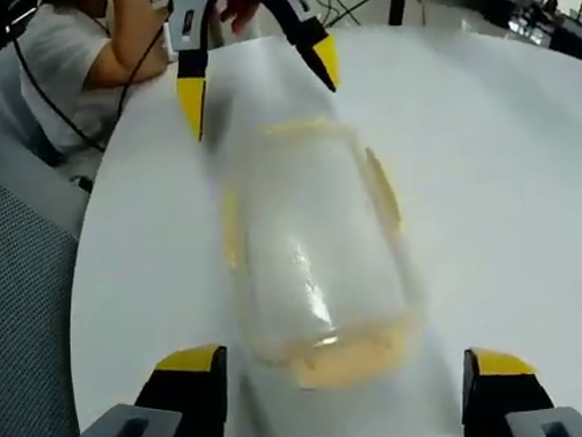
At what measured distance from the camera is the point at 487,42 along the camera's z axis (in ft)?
1.288

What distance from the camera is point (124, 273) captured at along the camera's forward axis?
0.190m

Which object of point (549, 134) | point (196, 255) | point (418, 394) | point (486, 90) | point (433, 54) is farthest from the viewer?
point (433, 54)

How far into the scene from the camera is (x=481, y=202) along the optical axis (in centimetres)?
18.3

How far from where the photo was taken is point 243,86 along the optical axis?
0.314m

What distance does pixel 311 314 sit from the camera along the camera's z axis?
15.6cm

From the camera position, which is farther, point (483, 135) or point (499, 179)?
point (483, 135)

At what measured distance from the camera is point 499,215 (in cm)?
17.5

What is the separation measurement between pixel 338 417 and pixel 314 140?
0.206 meters

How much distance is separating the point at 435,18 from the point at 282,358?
3.995 meters

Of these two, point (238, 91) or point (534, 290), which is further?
point (238, 91)

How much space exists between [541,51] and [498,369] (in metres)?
0.802

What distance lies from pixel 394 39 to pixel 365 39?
50mm

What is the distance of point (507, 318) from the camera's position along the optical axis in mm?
133

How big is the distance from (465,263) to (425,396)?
9.0cm

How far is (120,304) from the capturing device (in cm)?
17.7

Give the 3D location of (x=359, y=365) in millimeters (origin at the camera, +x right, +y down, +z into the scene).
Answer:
(35, 80, 135)

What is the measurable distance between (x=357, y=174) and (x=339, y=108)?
0.093m

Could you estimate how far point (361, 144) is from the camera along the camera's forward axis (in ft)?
0.750

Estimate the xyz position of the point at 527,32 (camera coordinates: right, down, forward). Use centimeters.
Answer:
(328.2, -284.3, 234.5)

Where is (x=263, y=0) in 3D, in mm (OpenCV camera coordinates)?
(-31, -179, 183)

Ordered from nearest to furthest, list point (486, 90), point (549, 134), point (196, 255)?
point (196, 255), point (549, 134), point (486, 90)

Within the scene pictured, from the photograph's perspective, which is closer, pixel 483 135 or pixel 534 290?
pixel 534 290
